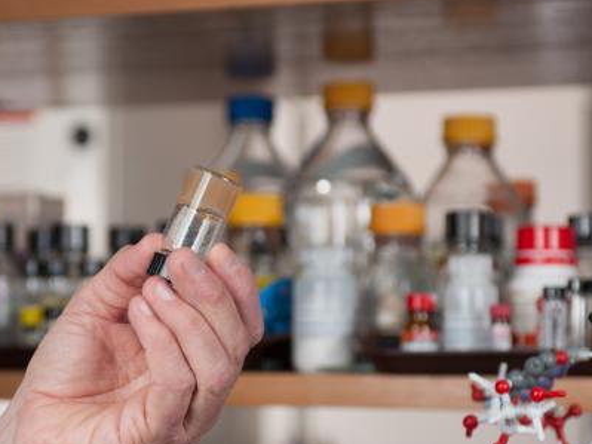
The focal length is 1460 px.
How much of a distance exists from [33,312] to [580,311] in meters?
0.53

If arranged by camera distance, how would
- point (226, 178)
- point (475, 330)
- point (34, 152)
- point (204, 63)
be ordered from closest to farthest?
point (226, 178)
point (475, 330)
point (204, 63)
point (34, 152)

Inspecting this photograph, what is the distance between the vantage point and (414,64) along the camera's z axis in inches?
62.6

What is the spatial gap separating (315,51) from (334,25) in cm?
12

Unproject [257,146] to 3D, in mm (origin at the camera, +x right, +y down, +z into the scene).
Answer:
(-42, -82, 1589)

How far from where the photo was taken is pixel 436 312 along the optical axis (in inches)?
50.9

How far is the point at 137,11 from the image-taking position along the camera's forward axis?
51.4 inches

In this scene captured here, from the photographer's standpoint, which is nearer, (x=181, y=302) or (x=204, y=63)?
(x=181, y=302)

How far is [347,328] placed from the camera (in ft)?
4.32

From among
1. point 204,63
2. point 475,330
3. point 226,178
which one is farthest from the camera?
point 204,63

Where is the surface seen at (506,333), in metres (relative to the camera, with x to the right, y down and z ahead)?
(0.18, 0.09, 1.25)

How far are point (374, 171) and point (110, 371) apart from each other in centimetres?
61

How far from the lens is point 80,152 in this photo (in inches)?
132

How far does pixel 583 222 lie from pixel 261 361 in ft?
1.05

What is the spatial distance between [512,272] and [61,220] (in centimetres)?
65

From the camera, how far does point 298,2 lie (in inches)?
49.8

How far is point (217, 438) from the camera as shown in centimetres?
375

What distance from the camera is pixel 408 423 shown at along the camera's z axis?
3860 millimetres

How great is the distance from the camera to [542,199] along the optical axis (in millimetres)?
3719

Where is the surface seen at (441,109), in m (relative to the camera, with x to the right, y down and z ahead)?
(0.37, -0.29, 3.80)

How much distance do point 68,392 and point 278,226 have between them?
0.53 m

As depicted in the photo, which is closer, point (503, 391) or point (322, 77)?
point (503, 391)

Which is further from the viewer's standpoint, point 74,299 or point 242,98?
point 242,98
